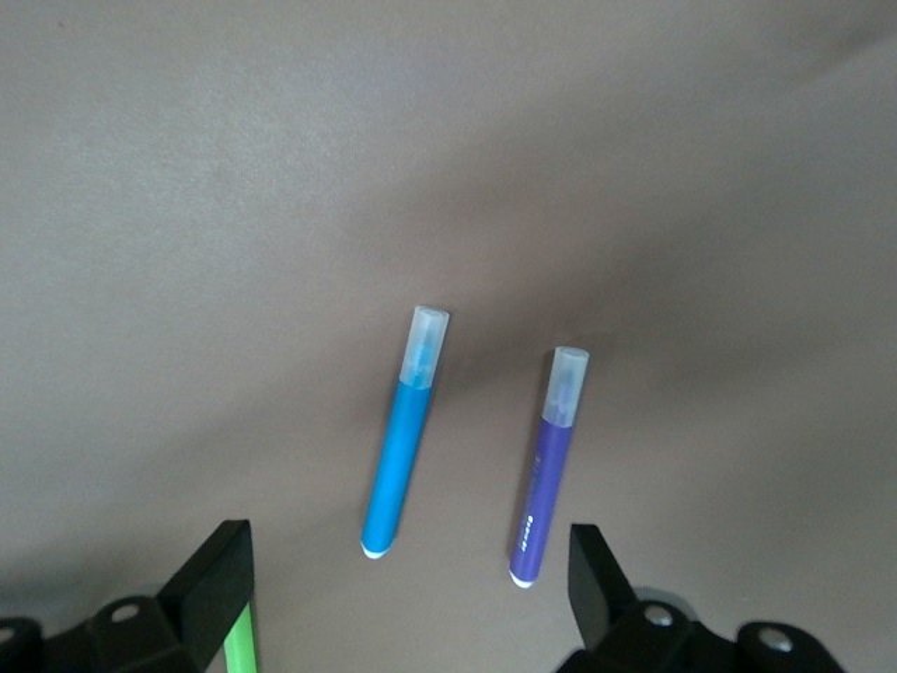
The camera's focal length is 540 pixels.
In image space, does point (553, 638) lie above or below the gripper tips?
Point (553, 638) appears below the gripper tips in the shot.
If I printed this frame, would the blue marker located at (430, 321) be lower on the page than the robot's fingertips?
No.
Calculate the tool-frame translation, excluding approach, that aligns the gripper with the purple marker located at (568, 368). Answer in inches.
The alignment correction needed for the purple marker located at (568, 368) in the tool frame is 2.5 inches right and 1.4 inches up.
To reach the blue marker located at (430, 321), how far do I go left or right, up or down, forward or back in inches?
About 0.1 inches right, 2.3 inches up and 3.3 inches forward.
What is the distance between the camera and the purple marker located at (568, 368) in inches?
9.7 inches.
